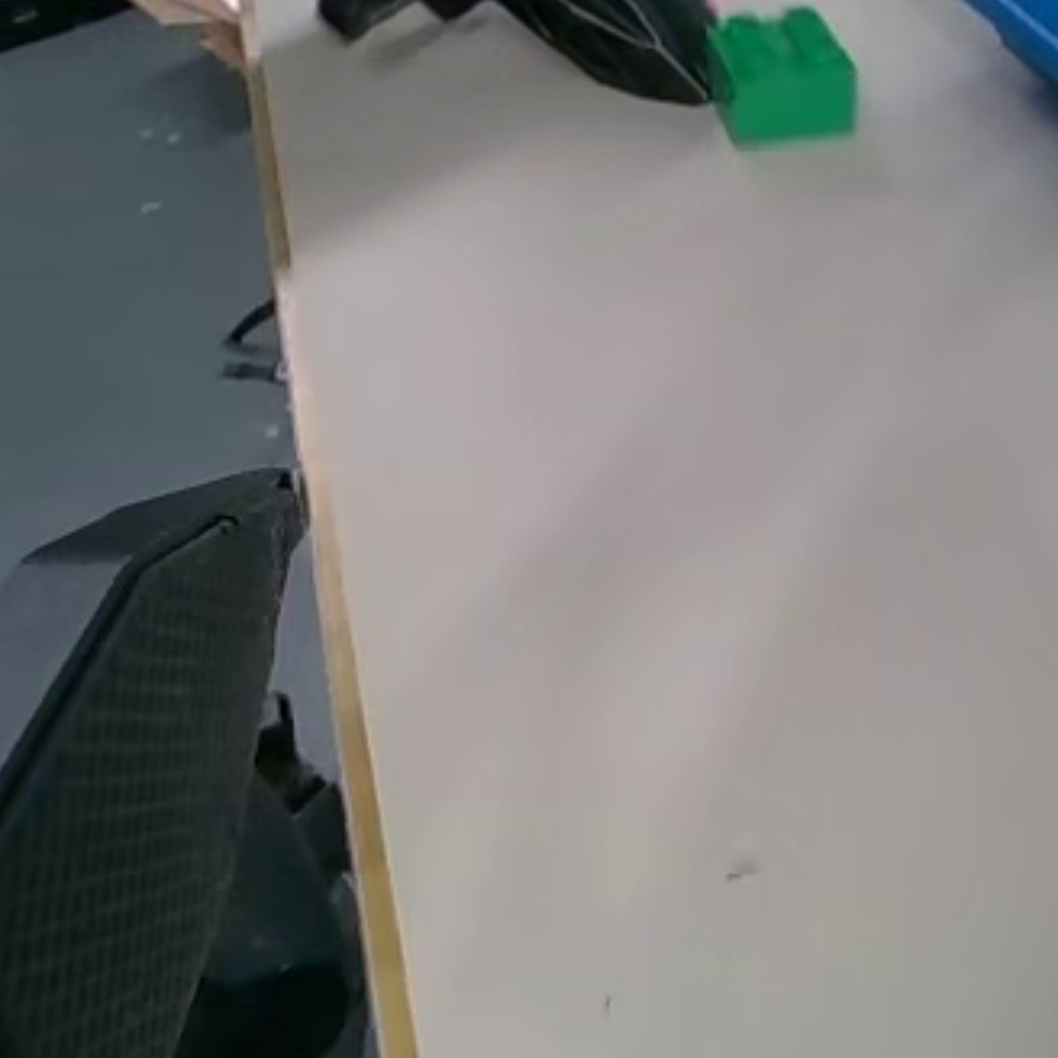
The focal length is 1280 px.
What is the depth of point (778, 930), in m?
0.180
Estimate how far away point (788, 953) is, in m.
0.178
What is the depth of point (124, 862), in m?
0.069
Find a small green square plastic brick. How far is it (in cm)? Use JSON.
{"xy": [782, 69], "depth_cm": 32.2}
